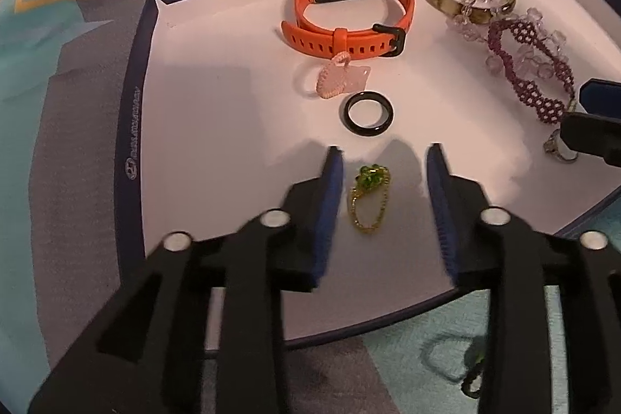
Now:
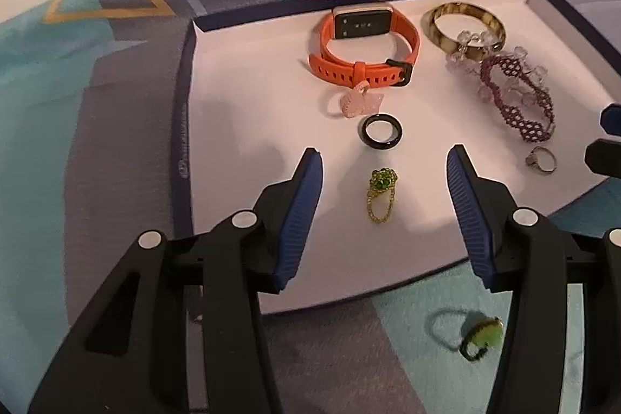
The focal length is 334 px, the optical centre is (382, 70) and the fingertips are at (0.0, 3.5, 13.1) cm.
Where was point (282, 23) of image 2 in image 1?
out of view
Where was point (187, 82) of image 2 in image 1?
[142, 64]
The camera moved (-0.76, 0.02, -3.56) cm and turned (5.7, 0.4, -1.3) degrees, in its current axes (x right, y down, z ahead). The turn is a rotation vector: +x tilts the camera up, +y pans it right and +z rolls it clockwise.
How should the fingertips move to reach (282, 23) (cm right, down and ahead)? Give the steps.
In image 1: out of view, so can't triangulate
Depth ≈ 22.3 cm
Right of the camera ≈ -7.0 cm
Down from the camera ≈ -3.3 cm
Offset = (right, down, depth) − fingertips = (-7.0, -3.3, 22.3) − (0.0, 3.5, 13.1) = (-7.0, -6.8, 9.2) cm
Between the fingers? no
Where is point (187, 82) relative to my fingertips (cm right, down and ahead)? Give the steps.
In image 1: (142, 64)
Lens distortion: too large to triangulate
Depth ≈ 16.7 cm
Right of the camera ≈ -11.2 cm
Down from the camera ≈ 0.7 cm
Offset = (right, down, depth) − fingertips = (-11.2, 0.7, 16.7) − (0.0, 3.5, 13.1) = (-11.2, -2.8, 3.6) cm
Between the fingers? no
